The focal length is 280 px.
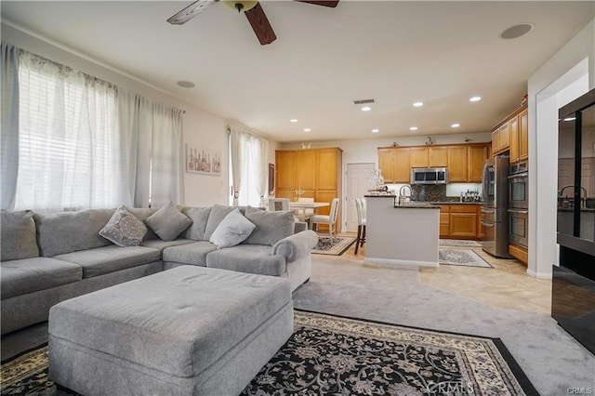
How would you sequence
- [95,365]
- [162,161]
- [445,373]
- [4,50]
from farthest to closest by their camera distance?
[162,161], [4,50], [445,373], [95,365]

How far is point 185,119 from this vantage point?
4.79 m

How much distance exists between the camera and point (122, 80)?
12.2ft

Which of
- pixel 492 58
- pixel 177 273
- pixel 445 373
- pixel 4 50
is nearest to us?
pixel 445 373

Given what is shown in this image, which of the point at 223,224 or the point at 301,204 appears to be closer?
the point at 223,224

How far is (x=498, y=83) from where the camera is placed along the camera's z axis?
155 inches

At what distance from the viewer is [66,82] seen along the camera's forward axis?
3.08 meters

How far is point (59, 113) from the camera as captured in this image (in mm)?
3004

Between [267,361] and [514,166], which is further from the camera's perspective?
[514,166]

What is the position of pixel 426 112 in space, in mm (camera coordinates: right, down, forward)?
(2439, -1611, 5367)

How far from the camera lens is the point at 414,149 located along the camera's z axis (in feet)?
24.0

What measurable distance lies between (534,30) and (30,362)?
474 cm

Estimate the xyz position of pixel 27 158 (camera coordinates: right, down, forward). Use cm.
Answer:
(-262, -38, 275)

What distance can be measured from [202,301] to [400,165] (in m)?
6.84

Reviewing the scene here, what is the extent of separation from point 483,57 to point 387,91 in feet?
4.32

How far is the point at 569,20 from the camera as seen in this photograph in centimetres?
252

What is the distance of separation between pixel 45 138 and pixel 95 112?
660mm

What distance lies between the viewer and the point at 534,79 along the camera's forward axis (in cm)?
363

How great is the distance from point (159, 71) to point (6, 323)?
300 cm

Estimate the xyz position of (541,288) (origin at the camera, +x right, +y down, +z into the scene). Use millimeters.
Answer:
(2747, 1020, 3189)

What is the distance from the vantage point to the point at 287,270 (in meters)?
2.83

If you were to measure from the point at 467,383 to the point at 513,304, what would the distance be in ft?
5.36

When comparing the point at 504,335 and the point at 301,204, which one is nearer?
the point at 504,335
